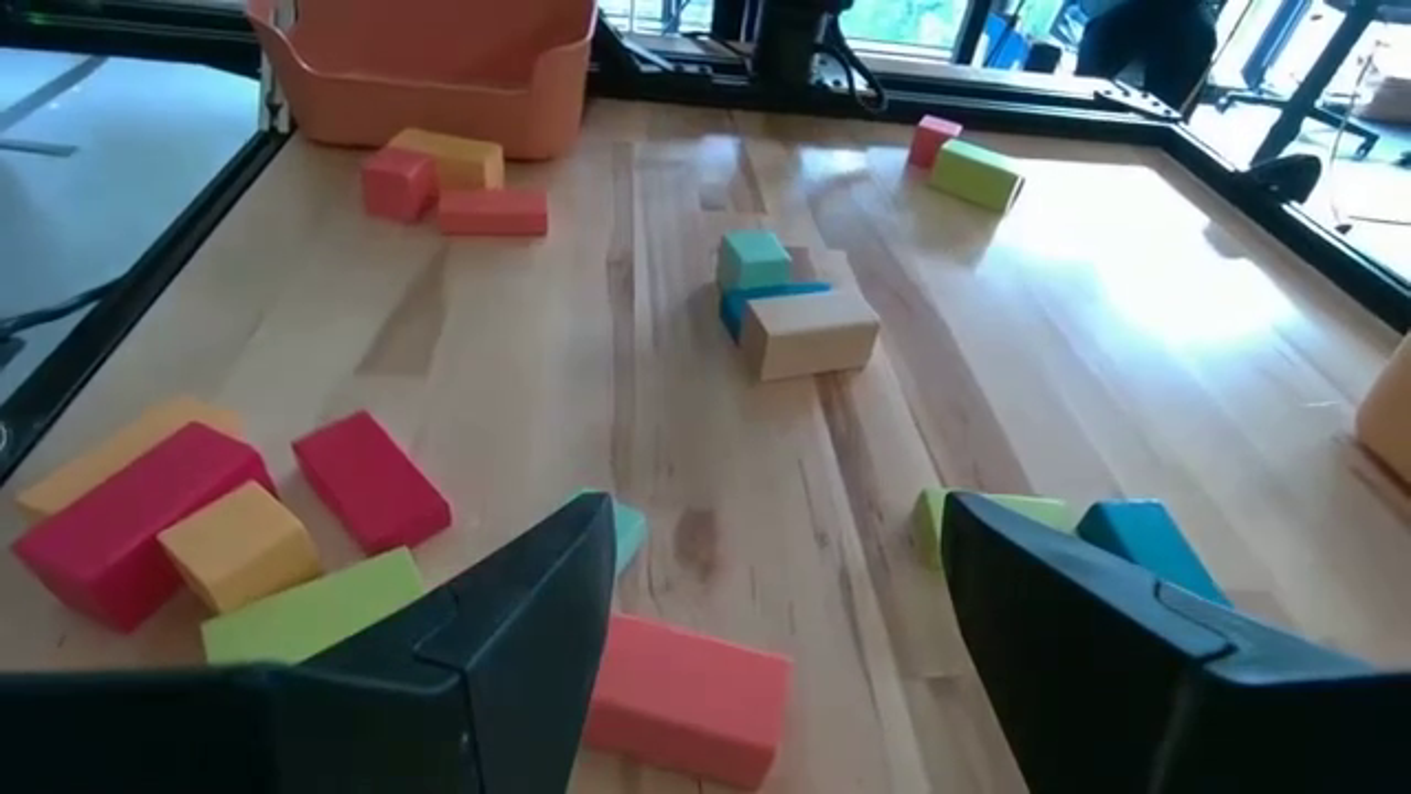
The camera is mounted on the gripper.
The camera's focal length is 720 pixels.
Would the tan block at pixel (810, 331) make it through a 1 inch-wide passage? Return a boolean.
False

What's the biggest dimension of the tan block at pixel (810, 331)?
Approx. 2.7 inches.

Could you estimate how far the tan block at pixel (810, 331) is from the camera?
Approx. 13.3 inches.

